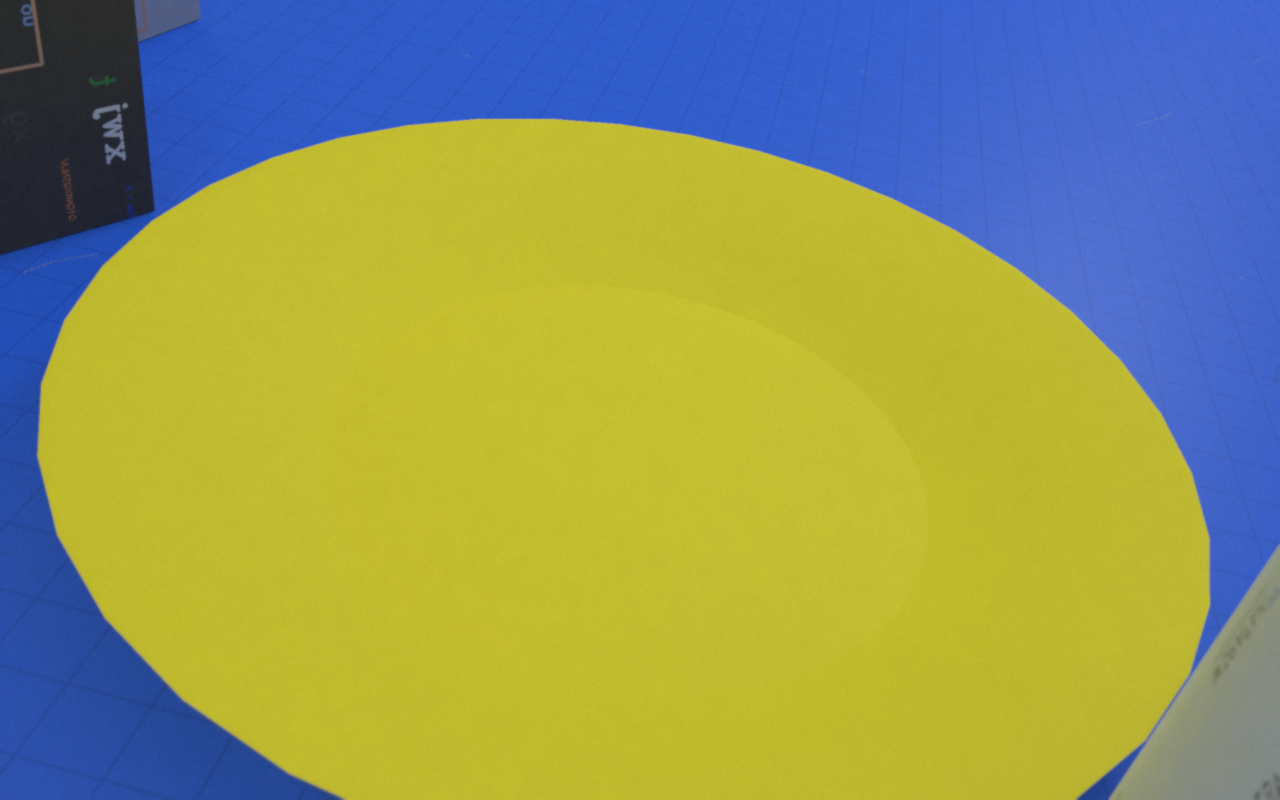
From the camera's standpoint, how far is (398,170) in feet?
0.950

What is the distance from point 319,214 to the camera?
0.273 meters

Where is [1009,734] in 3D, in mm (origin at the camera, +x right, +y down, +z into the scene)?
(56, 51, 185)

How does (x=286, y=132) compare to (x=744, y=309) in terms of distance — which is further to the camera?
(x=286, y=132)

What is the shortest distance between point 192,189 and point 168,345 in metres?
0.092

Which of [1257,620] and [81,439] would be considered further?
[81,439]

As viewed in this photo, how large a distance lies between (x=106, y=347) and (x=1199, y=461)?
0.772ft

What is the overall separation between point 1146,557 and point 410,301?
0.527 feet

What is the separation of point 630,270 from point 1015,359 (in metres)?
0.093

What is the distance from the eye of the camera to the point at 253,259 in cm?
25.6

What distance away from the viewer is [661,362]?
0.273 meters

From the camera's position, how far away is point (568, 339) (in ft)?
0.899

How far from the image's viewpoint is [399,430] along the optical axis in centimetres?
24.1

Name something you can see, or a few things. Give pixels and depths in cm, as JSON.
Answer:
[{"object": "plate", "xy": [618, 480], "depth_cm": 23.9}]

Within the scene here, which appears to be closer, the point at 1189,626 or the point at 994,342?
the point at 1189,626

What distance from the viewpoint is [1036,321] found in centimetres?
27.7

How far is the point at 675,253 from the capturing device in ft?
0.991

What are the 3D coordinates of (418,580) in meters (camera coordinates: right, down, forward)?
(-0.038, 0.031, 0.211)
